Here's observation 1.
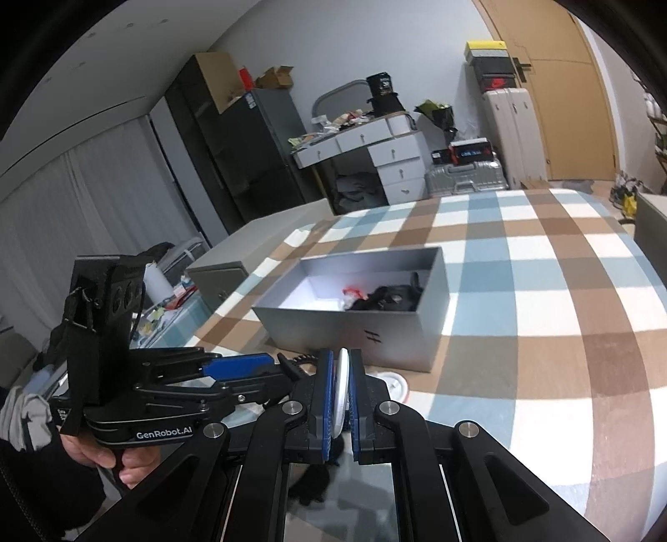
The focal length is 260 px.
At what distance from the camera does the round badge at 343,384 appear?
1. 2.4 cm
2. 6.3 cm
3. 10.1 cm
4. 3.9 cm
3
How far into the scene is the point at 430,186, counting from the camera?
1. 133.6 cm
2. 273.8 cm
1
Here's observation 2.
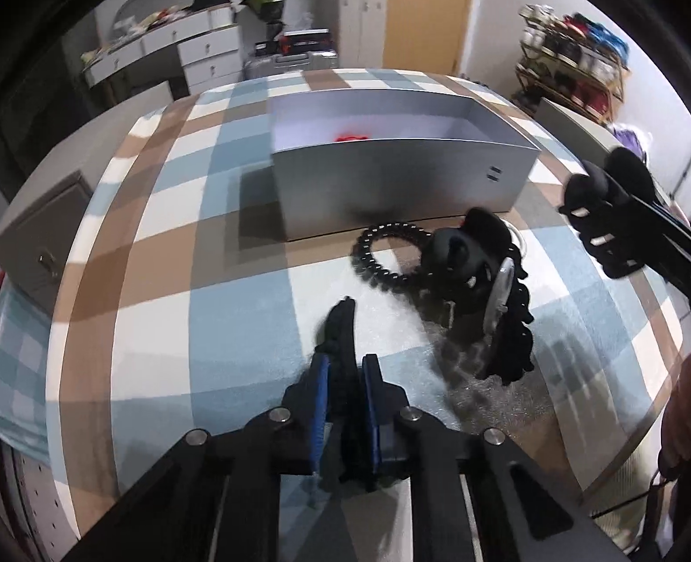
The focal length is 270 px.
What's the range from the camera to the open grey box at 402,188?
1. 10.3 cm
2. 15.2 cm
2
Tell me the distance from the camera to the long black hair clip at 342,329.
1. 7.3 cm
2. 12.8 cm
2
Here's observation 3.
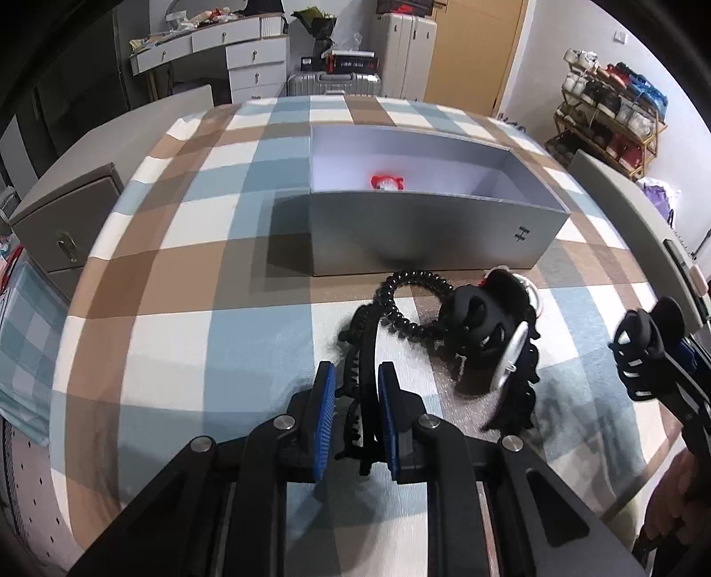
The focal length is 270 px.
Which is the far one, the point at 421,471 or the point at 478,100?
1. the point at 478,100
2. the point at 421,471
1
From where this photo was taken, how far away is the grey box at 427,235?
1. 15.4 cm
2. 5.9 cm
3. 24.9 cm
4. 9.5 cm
1
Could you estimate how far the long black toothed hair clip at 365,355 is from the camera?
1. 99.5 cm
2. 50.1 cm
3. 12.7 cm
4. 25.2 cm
3
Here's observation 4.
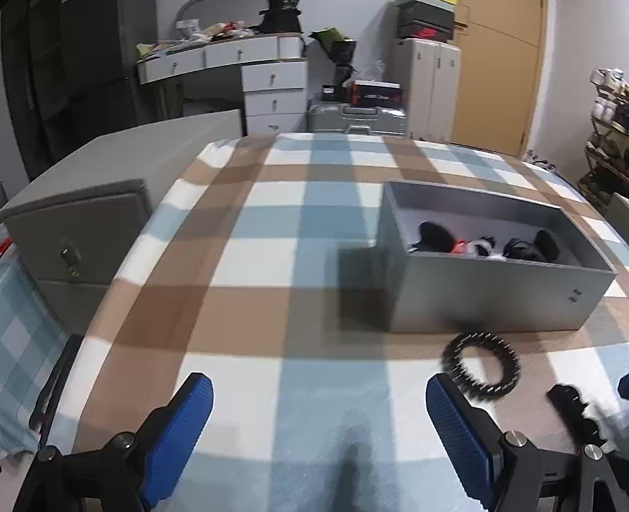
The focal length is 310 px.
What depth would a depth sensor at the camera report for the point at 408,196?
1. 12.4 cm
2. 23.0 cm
2
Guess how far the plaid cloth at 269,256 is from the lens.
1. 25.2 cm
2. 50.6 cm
1
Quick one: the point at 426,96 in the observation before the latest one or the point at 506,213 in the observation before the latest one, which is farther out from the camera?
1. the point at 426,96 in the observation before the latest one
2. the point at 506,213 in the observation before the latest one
1
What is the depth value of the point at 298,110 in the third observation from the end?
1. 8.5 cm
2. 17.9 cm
2
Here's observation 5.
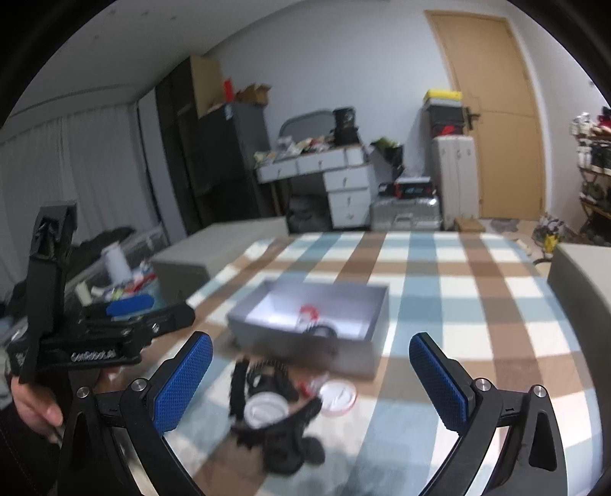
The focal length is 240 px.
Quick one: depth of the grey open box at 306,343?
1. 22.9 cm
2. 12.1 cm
1
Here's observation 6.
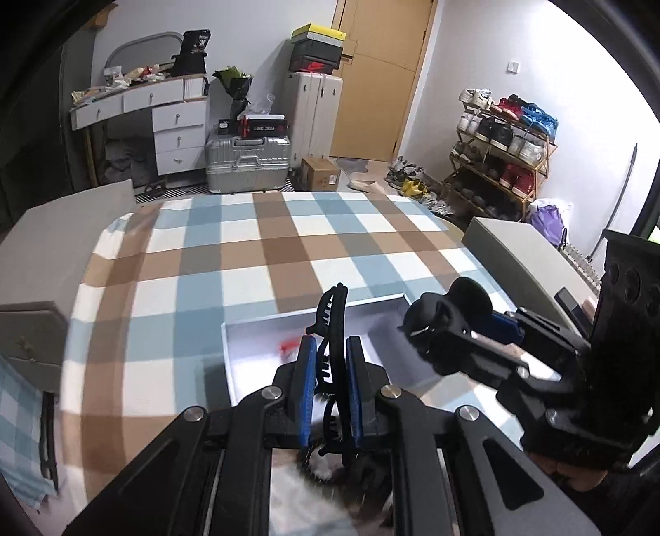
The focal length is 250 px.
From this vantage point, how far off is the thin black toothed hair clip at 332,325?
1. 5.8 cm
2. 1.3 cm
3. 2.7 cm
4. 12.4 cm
4
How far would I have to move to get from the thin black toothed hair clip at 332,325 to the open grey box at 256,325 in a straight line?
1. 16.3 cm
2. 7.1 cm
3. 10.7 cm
3
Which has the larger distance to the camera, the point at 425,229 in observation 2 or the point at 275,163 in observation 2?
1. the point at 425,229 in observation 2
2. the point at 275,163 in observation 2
1
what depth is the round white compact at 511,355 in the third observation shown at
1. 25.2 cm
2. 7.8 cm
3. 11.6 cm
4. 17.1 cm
3
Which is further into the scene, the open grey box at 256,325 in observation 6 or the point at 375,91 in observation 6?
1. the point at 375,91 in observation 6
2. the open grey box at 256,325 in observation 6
1
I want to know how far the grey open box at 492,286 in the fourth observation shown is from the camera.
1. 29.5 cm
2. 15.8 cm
2
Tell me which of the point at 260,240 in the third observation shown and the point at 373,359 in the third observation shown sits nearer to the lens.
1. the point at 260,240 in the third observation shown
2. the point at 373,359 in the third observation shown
2
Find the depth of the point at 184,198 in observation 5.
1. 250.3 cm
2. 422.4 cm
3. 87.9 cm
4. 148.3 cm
1
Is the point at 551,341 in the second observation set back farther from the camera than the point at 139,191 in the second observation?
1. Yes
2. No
2
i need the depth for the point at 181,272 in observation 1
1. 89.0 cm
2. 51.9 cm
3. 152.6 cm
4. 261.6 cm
3
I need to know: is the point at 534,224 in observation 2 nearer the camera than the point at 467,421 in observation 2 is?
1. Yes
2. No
2
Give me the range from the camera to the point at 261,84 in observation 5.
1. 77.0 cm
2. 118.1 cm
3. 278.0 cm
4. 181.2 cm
4
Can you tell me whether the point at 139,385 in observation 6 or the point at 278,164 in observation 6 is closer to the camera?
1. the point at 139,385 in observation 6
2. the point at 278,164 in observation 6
1
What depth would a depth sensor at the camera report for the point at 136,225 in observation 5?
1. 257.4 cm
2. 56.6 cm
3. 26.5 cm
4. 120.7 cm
1
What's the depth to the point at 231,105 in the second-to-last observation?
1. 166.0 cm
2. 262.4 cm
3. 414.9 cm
1
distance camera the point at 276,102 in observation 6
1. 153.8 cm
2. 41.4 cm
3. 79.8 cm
1
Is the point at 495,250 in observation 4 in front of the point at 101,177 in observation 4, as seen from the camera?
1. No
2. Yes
2
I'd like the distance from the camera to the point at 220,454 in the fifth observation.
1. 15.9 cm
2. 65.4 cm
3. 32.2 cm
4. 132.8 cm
1
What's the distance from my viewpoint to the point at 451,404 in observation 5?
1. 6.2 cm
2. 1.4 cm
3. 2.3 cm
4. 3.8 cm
1
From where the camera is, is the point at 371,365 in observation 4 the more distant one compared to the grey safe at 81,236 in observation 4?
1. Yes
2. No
2
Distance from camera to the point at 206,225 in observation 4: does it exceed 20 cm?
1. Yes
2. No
1
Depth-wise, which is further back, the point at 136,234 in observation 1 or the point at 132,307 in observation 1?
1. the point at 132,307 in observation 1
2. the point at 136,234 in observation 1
2
